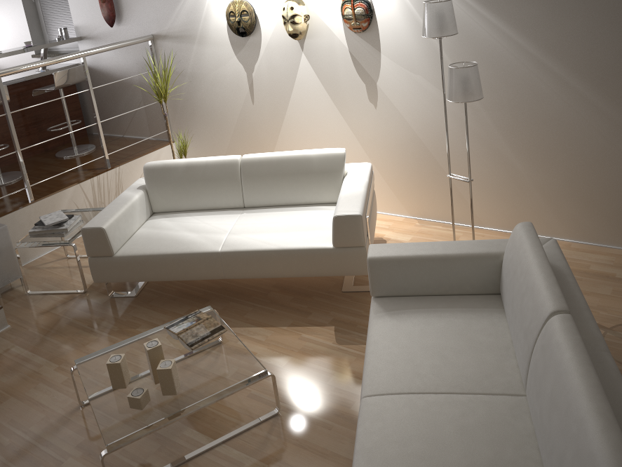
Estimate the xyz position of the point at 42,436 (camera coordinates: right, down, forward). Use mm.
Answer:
(-1277, 950, 3082)

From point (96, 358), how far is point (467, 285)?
184 centimetres

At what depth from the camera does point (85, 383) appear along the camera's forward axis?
298 centimetres

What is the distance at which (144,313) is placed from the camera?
3.97 m

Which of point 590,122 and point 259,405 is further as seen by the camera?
point 590,122

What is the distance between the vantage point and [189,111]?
5.61 m

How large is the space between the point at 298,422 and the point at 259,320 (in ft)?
2.92

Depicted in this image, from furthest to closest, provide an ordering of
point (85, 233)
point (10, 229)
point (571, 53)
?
point (10, 229) > point (85, 233) > point (571, 53)

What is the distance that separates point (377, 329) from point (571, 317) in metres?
0.91

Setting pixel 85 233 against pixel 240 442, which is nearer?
pixel 240 442

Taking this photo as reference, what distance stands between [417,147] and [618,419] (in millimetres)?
2740

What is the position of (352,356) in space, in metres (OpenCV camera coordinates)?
(0.21, 0.62, 3.33)

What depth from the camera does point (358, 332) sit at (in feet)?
11.5

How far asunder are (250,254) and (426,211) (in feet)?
5.07

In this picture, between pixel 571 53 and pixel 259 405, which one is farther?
pixel 571 53

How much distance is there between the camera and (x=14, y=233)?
4726 millimetres

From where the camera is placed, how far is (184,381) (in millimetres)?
2903

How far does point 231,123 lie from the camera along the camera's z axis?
17.6 ft

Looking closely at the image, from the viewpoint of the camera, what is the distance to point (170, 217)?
4.30 meters

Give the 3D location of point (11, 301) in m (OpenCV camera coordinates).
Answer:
(-2.07, 0.46, 4.34)

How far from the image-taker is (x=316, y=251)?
3.64 m

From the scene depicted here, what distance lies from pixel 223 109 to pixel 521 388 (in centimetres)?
373

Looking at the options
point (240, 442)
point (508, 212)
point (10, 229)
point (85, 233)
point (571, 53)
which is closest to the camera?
point (240, 442)
